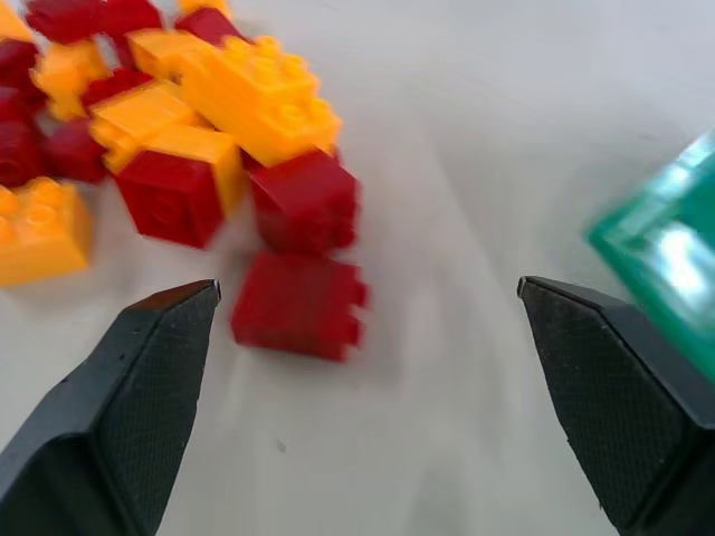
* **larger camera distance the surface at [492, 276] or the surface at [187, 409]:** the surface at [492, 276]
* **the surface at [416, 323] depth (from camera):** 6.0 inches
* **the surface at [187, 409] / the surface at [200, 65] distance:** 5.4 inches
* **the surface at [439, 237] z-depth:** 7.1 inches
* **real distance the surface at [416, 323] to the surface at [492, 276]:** 1.5 inches
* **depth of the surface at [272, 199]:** 5.9 inches
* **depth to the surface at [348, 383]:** 5.4 inches
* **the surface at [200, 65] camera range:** 6.5 inches
